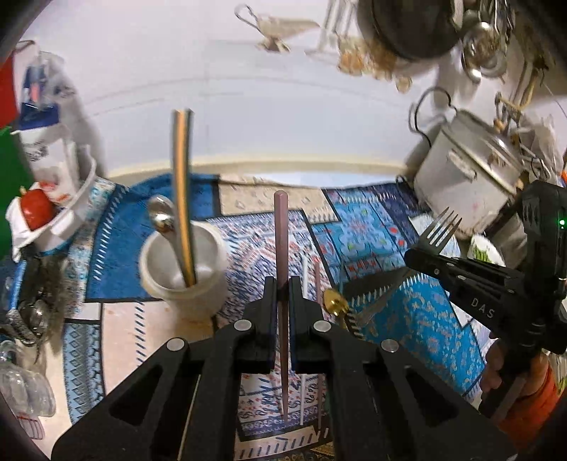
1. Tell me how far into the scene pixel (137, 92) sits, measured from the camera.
Approx. 0.239 m
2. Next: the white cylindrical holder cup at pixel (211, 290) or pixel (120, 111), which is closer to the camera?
The white cylindrical holder cup at pixel (211, 290)
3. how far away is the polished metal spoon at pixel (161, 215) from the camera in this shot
Approx. 0.210 m
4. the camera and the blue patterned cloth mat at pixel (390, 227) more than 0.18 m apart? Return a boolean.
True
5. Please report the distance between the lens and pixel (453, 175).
Approx. 0.351 m
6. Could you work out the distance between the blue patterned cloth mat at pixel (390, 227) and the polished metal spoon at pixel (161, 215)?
Approx. 0.406 m
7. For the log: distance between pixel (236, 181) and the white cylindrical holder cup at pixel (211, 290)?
Approx. 0.252 m
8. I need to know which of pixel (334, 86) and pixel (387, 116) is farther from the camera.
Pixel (387, 116)
